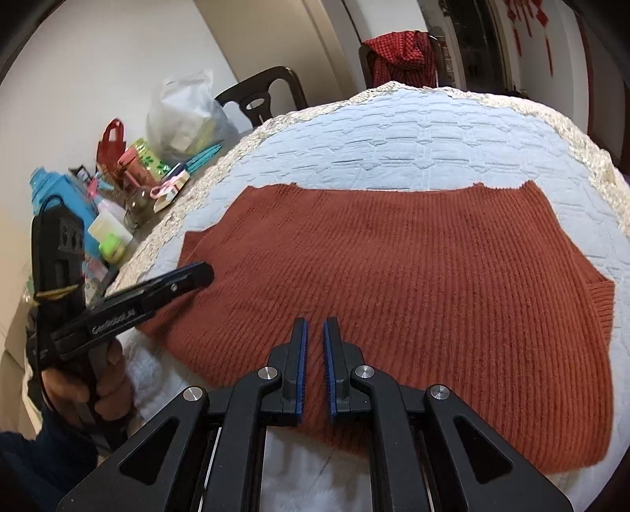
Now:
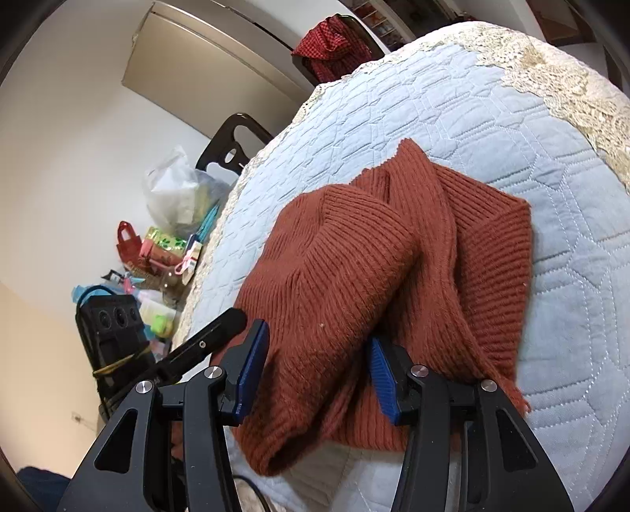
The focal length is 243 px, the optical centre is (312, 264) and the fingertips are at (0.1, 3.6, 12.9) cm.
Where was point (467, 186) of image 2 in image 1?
[574, 248]
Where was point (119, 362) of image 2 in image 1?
[66, 290]
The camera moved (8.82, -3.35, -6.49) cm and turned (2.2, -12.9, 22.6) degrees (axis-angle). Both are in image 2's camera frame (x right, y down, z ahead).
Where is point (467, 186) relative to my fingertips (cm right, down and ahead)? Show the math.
Same point in image 1: (574, 248)
Lens distortion: too large to triangulate
Depth by eye ≈ 11.4 cm
Right of the camera ≈ 9.0 cm
Down from the camera ≈ -4.5 cm
From the fingertips = (right, down, depth) - fingertips = (9.0, -4.5, 11.4) - (0.1, 3.6, 12.9) = (8.9, -8.1, -1.5) cm
If I closed now, would that point be between the fingertips? no
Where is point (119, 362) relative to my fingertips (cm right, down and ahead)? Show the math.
Same point in image 1: (66, 290)
Lens distortion: too large to triangulate
Depth by eye ≈ 14.3 cm
Right of the camera ≈ -16.2 cm
Down from the camera ≈ 8.3 cm
From the fingertips = (right, down, depth) - fingertips = (-16.2, 8.3, 14.3) - (0.1, 3.6, 12.9) = (-16.3, 4.7, 1.4) cm
If I closed now, would that point be between the fingertips? no
